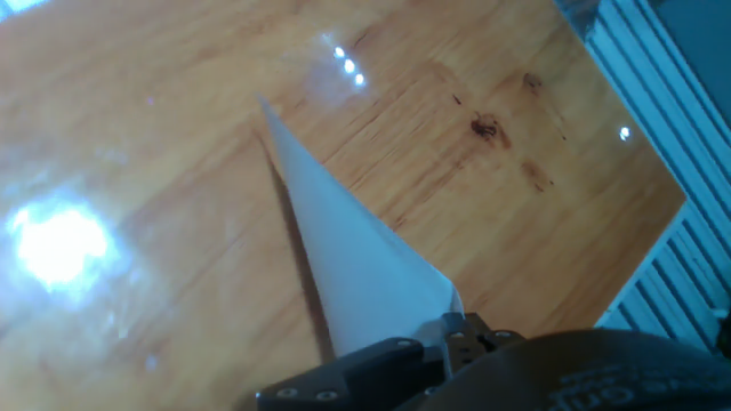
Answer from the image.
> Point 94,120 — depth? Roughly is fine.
44 centimetres
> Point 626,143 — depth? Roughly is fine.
71 centimetres
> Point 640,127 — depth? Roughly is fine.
73 centimetres
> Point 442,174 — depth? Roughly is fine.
58 centimetres
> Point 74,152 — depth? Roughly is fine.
43 centimetres
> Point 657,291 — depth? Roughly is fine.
68 centimetres
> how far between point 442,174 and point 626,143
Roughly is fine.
30 centimetres
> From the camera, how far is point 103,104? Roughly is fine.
45 centimetres
